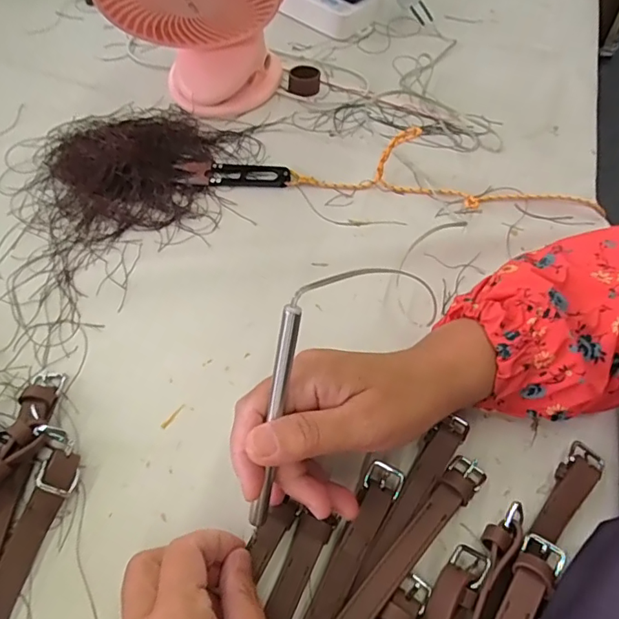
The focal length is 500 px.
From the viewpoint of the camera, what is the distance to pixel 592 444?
12.64 inches

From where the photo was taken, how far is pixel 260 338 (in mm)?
357

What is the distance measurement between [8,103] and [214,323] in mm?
300

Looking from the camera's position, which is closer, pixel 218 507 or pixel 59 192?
pixel 218 507

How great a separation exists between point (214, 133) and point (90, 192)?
118mm

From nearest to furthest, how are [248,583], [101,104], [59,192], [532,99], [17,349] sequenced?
[248,583]
[17,349]
[59,192]
[101,104]
[532,99]

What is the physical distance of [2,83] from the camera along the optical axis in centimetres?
46.8

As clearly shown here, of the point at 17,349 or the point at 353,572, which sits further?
the point at 17,349

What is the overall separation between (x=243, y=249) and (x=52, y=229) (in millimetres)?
152

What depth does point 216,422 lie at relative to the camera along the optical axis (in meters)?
0.326

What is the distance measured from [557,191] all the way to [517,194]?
3.3cm

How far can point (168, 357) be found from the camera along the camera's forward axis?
349 millimetres

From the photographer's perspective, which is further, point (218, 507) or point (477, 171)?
point (477, 171)

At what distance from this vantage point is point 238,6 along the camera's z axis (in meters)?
0.392

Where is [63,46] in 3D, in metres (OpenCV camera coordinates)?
(-0.248, -0.265, 0.506)

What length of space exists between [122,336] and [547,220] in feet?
1.169

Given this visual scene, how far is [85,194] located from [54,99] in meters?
0.131

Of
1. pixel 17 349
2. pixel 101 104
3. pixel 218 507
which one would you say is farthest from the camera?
pixel 101 104

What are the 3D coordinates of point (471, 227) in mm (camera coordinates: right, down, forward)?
(135, -68, 416)

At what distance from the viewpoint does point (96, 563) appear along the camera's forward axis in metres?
0.280

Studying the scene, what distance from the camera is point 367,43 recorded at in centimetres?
54.6

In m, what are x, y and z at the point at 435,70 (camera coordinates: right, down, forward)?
(0.128, -0.243, 0.510)

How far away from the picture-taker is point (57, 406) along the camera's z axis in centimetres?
32.1
